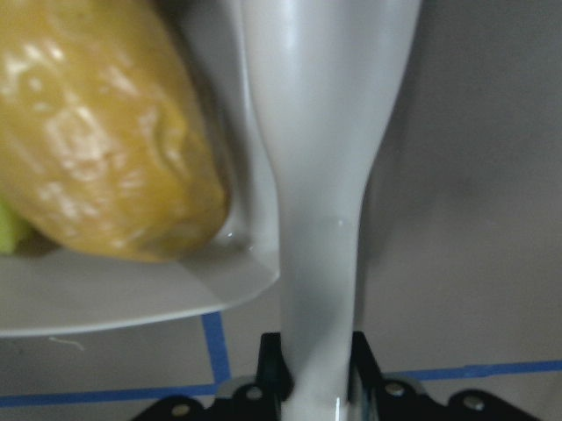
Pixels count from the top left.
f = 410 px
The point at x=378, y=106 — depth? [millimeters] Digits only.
105

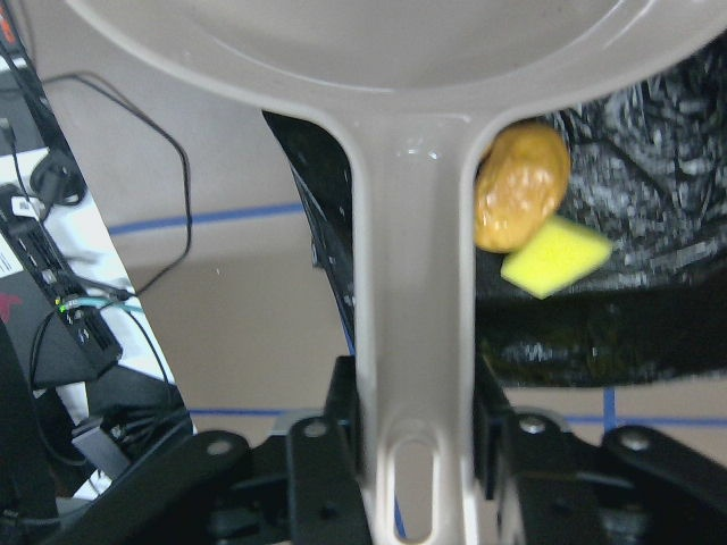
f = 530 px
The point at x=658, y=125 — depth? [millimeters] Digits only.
342

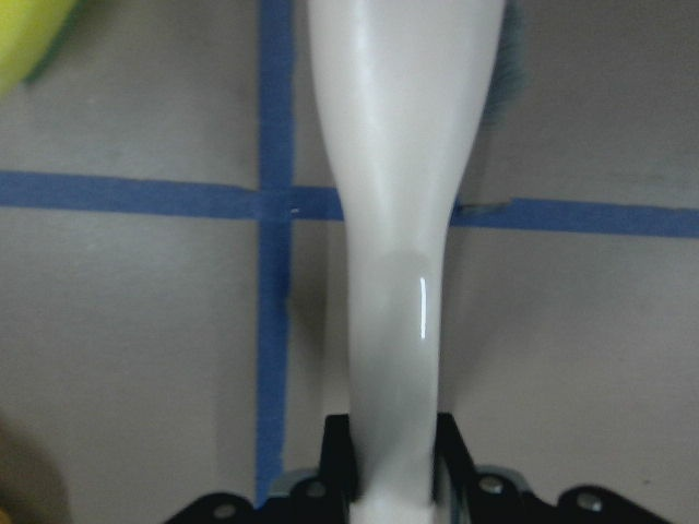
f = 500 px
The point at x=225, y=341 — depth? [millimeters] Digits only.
159

